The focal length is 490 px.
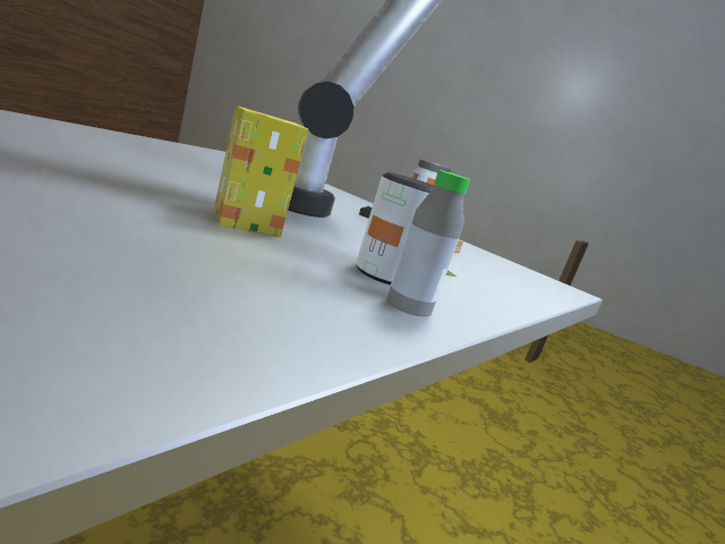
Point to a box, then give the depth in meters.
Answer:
(258,172), 0.541 meters

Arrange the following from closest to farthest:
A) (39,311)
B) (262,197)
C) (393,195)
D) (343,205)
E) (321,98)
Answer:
(39,311), (393,195), (262,197), (321,98), (343,205)

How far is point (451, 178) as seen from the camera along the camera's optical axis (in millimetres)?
426

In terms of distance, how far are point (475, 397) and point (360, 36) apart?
1644mm

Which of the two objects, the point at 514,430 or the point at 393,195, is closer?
the point at 393,195

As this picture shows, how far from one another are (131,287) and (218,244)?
15.3 centimetres

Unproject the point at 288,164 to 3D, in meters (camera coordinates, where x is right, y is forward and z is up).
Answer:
(-0.083, 0.549, 0.121)

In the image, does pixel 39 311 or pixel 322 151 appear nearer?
pixel 39 311

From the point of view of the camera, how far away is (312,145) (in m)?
0.729

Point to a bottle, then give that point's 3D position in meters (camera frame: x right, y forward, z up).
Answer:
(429, 247), at (0.060, 0.435, 0.022)

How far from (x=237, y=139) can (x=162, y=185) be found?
0.188 m

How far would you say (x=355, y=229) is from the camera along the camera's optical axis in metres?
0.752

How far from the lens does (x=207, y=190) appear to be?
702mm

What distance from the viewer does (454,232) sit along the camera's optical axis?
1.428 ft

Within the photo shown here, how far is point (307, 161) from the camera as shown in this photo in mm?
736

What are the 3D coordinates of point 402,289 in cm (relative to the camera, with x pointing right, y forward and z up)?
(3.7, 45.0, -1.6)

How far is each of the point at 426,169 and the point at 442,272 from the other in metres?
0.519

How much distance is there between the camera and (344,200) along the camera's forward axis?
1.013 meters

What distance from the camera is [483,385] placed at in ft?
7.075
